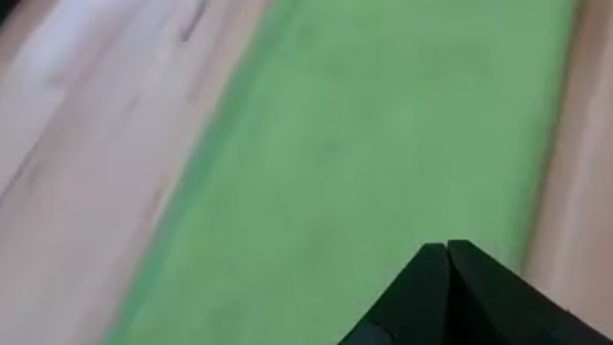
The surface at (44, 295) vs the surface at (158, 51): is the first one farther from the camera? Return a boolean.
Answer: False
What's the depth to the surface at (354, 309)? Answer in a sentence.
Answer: The surface at (354, 309) sits about 20.9 cm away.
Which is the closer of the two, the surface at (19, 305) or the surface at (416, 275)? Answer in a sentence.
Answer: I'd say the surface at (416, 275).
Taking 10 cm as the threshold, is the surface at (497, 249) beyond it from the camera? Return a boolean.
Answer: True
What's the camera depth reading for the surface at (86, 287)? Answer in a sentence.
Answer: The surface at (86, 287) sits about 26.1 cm away.
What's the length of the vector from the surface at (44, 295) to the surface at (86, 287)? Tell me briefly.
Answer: About 2.1 cm.
